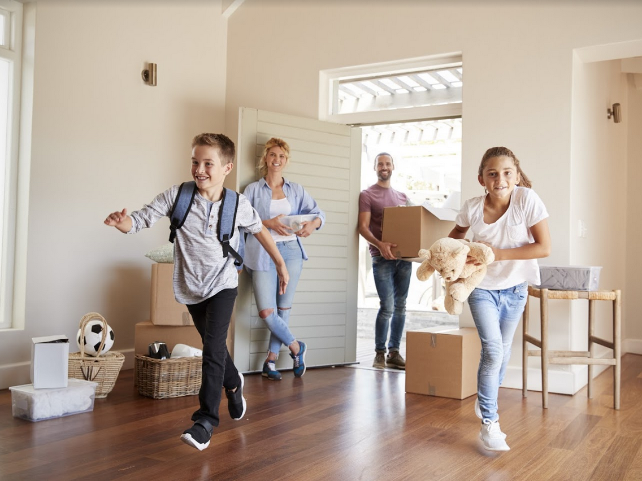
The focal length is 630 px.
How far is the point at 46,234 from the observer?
402cm

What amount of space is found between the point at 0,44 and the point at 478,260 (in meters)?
3.17

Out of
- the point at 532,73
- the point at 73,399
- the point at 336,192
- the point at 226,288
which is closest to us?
the point at 226,288

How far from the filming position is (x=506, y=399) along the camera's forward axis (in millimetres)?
3648

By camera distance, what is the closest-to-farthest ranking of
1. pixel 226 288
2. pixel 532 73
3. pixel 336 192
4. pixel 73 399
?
pixel 226 288 < pixel 73 399 < pixel 532 73 < pixel 336 192

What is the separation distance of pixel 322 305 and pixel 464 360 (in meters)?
1.30

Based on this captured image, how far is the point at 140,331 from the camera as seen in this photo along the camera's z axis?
158 inches

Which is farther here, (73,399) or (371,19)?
(371,19)

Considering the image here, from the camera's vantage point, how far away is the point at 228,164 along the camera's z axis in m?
2.66

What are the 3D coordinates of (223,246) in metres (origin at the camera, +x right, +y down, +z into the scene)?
(-0.40, 0.02, 2.58)

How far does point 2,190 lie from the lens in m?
3.90

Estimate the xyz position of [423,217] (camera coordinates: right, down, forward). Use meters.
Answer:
(0.66, -0.15, 4.09)

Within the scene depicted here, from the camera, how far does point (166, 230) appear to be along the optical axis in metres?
4.89

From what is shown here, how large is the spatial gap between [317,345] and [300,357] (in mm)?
373

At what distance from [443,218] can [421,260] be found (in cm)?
60

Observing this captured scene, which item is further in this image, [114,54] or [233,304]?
[114,54]

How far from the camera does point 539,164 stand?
397 cm

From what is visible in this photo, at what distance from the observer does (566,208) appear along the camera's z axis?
3879 mm

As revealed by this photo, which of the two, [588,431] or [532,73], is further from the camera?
[532,73]

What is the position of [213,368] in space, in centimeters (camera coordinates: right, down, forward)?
(-42, 50, 247)

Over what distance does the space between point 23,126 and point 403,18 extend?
2.67 meters

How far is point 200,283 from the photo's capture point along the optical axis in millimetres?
2546

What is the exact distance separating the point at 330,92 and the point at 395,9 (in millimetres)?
787
